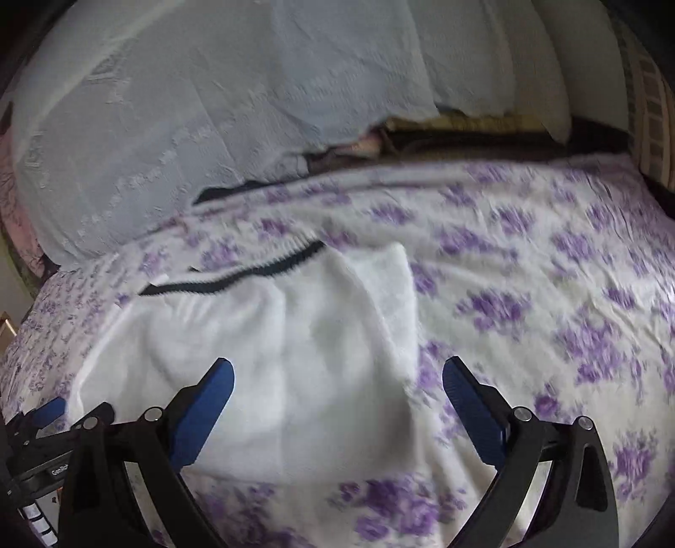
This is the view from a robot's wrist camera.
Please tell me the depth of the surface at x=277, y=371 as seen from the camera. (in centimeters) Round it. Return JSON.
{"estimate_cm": 16}
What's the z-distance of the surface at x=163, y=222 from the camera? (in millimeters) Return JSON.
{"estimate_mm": 515}
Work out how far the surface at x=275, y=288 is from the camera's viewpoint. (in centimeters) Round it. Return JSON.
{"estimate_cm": 22}
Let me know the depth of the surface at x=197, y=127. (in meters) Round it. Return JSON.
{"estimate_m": 0.45}
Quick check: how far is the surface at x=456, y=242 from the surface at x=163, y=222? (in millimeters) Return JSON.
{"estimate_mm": 623}
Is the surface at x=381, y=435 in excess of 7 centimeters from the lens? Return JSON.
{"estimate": true}
